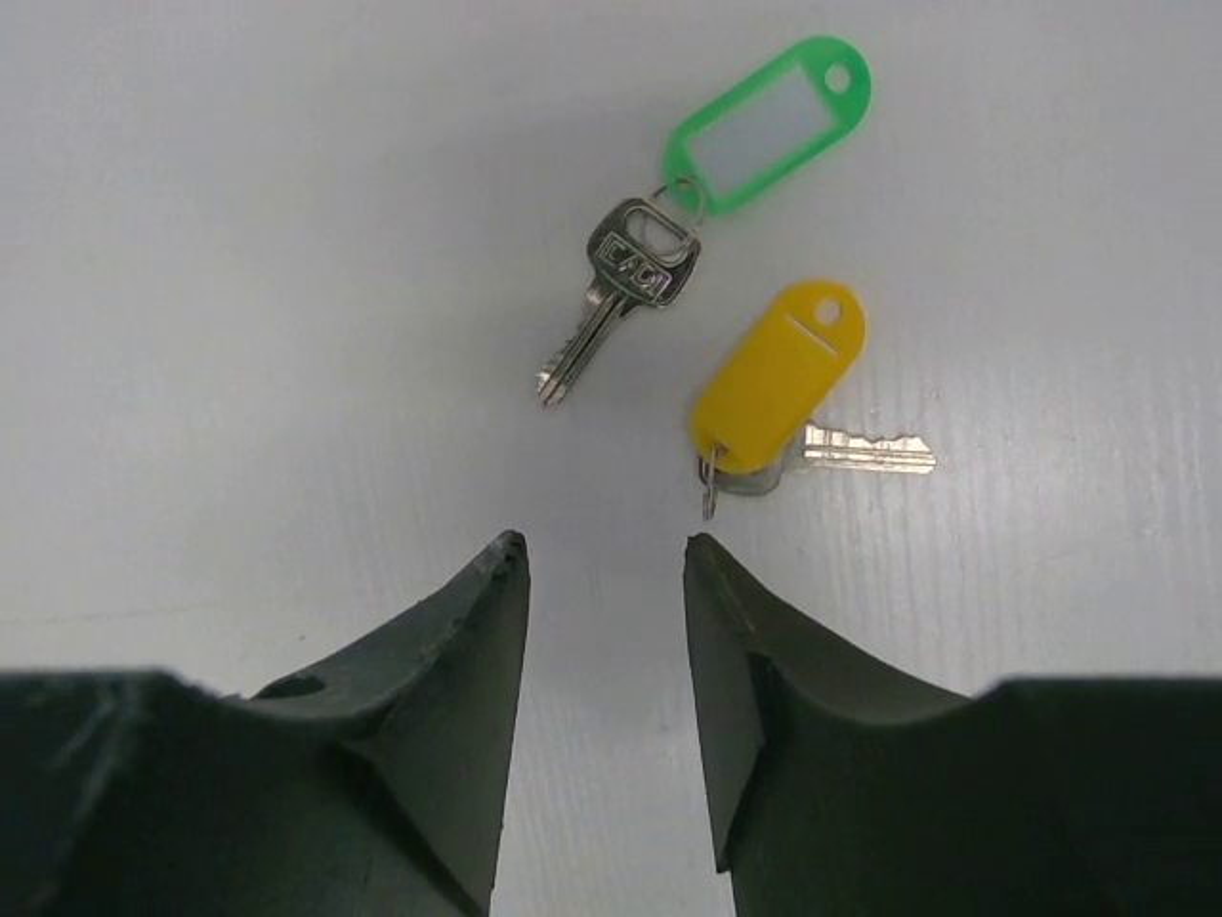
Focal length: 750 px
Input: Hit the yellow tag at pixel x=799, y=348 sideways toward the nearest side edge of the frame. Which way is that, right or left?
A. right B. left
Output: A
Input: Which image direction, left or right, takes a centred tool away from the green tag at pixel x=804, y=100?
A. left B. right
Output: A
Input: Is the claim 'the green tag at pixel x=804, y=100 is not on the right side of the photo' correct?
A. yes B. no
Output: B
